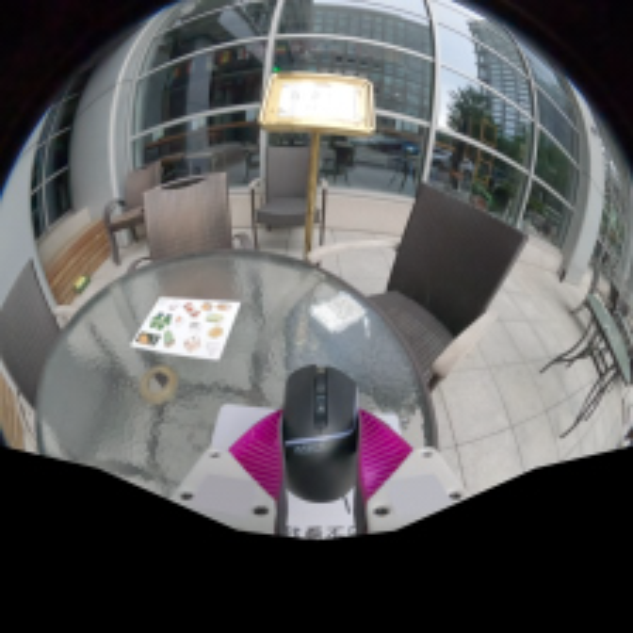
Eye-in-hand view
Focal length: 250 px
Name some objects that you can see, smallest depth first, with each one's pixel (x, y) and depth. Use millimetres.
- beige tape roll: [156, 385], 340 mm
- white paper sheet: [196, 329], 441 mm
- brown wicker chair: [450, 261], 875 mm
- brown wicker chair: [185, 216], 1093 mm
- brown wicker chair: [142, 179], 1928 mm
- brown wicker chair: [286, 168], 1996 mm

